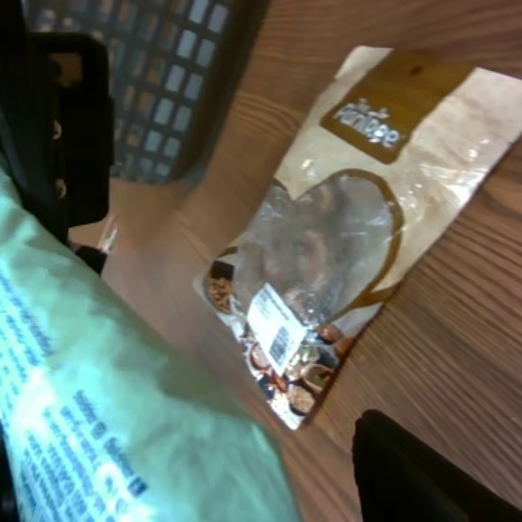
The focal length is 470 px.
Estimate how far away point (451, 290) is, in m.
0.229
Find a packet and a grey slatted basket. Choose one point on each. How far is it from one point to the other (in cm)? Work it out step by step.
Packet: pixel (419, 116), depth ≈ 25.0 cm
Grey slatted basket: pixel (177, 41), depth ≈ 48.3 cm
Offset across the image ≈ 20.8 cm
Depth offset = 48.3 - 25.0 = 23.3 cm
Straight-line distance = √(offset across the image² + depth offset²) = √(20.8² + 23.3²) = 31.2 cm
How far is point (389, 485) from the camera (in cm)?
7.7
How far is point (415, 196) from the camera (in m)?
0.245
